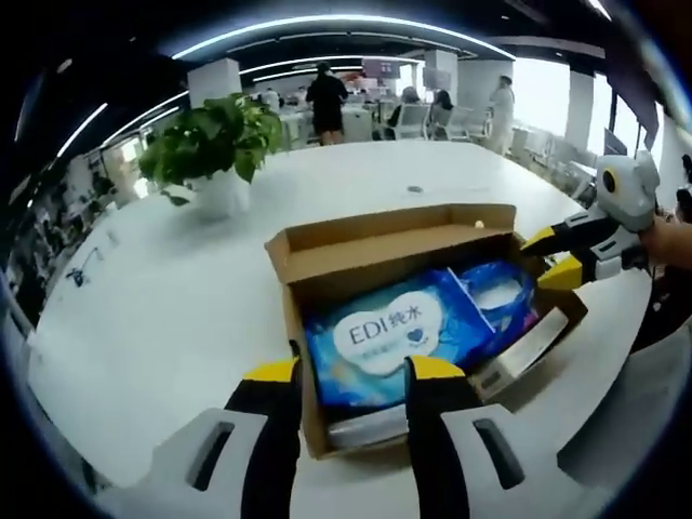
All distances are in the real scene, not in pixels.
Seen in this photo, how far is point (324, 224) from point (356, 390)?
0.801ft

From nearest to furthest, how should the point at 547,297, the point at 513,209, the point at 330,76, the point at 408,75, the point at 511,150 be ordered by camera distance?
the point at 547,297 < the point at 513,209 < the point at 330,76 < the point at 511,150 < the point at 408,75

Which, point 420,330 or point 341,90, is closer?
point 420,330

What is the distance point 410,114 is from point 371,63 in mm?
1131

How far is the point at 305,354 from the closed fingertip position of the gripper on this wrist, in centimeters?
7.4

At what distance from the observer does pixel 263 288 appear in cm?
31.7

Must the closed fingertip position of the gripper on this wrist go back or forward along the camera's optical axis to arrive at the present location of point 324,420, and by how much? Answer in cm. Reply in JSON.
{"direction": "forward", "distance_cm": 3.4}

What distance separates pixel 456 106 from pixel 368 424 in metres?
3.417

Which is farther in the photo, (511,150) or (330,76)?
(511,150)

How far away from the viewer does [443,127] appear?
104.77 inches

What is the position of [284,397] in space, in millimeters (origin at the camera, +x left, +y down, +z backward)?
(25, 50, -68)

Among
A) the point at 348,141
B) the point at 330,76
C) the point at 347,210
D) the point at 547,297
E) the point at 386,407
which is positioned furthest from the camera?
the point at 348,141

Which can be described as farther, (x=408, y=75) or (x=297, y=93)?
(x=297, y=93)

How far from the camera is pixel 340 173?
652mm

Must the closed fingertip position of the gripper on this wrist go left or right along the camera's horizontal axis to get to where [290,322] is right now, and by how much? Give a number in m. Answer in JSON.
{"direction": "left", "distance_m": 0.047}

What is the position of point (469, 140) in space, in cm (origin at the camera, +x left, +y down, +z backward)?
(-177.8, -181.3, -285.6)

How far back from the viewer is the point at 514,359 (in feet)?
0.491

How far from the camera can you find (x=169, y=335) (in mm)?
244

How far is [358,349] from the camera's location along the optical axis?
7.83 inches

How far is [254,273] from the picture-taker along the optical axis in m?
0.343

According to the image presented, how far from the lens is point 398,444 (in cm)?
10.2

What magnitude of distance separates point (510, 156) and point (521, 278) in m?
4.934

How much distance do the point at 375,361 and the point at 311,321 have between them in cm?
7.8

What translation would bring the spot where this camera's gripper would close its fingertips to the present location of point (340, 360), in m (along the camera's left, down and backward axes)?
(0.010, 0.043, -0.070)

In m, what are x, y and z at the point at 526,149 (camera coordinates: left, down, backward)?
(-3.400, -2.140, -3.190)

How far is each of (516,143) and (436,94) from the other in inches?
83.35

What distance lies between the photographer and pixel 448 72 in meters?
2.609
